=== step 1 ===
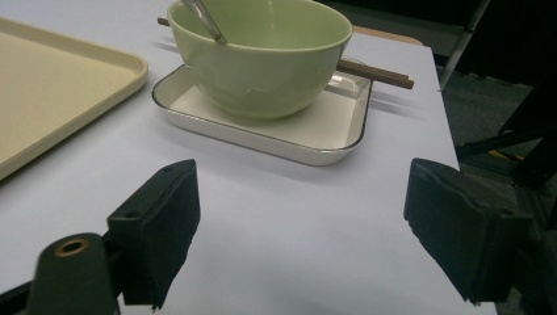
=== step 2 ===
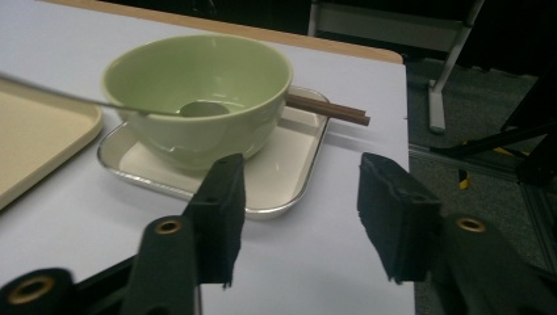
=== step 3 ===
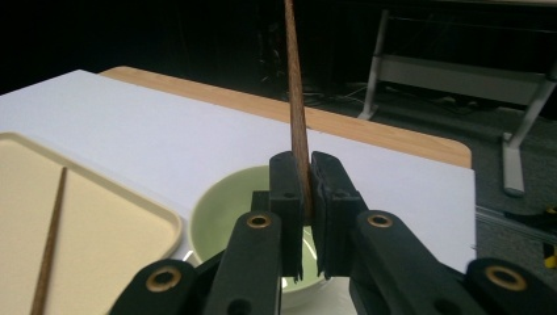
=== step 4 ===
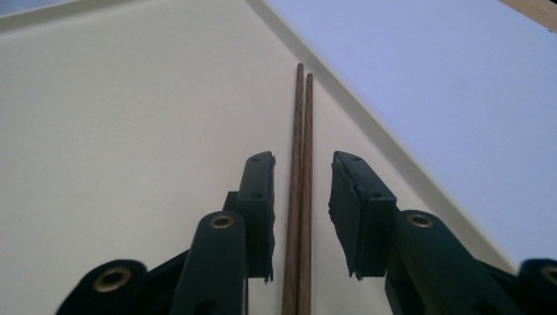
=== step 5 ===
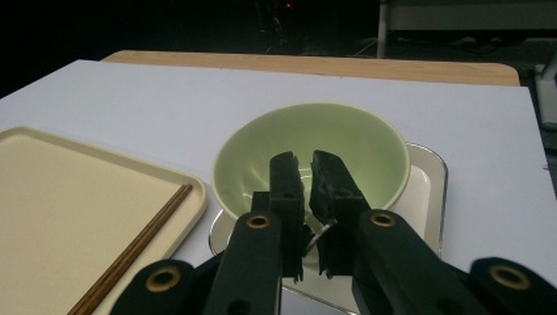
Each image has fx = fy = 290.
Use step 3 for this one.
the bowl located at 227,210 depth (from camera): 24.9cm
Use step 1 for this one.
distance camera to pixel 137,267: 6.2cm
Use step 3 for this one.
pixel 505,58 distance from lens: 141.8cm
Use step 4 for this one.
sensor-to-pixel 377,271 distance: 7.6cm
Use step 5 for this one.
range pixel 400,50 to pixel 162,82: 175.6cm
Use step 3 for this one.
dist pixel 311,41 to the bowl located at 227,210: 179.7cm
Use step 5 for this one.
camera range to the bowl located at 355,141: 21.6cm
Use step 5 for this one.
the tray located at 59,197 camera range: 29.1cm
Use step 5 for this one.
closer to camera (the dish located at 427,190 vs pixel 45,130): The dish located at 427,190
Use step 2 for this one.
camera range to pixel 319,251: 17.3cm
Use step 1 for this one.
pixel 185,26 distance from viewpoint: 19.8cm
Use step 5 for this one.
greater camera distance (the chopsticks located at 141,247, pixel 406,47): Pixel 406,47
